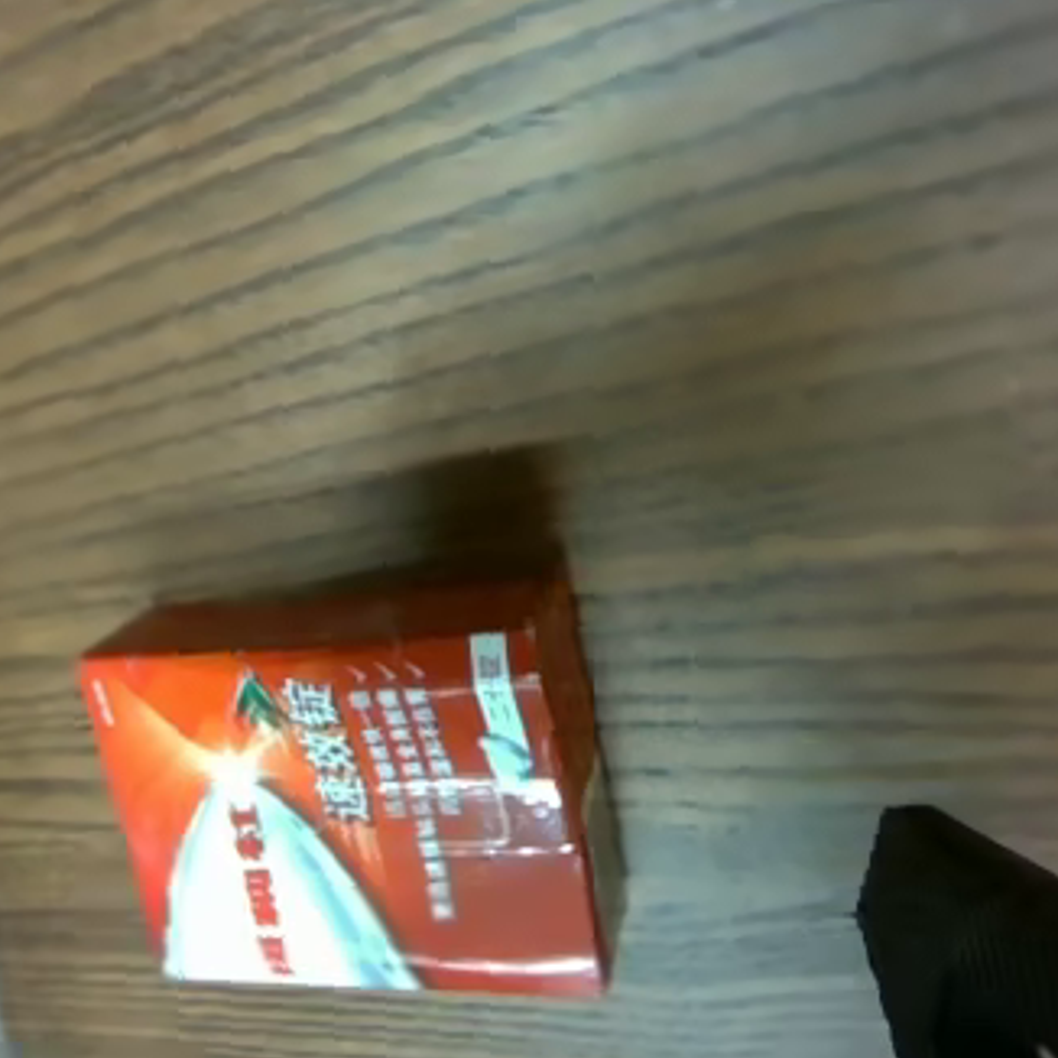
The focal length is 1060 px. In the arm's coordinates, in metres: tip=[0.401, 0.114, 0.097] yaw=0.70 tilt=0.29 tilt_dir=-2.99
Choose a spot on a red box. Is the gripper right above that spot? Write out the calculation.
Red box: at (355, 777)
Where the gripper would land: (521, 517)
Error right in the picture ≈ -0.024 m
Error up in the picture ≈ -0.040 m
Picture right, in the arm's axes = (cos(yaw), sin(yaw)) = (cos(0.70), sin(0.70)) = (0.765, 0.644)
Picture up, in the arm's axes = (-sin(yaw), cos(yaw)) = (-0.644, 0.765)
Move = error right · picture right + error up · picture up = -0.024 · (0.765, 0.644) + (-0.040) · (-0.644, 0.765) = (0.007, -0.046) m
Target = tip + move = (0.401, 0.114) + (0.007, -0.046) = (0.408, 0.068) m
Length of the move = √(0.007² + (-0.046)²) = 0.047 m
Lined up (within 0.02 m)? 0.047 ≥ 0.02, so no
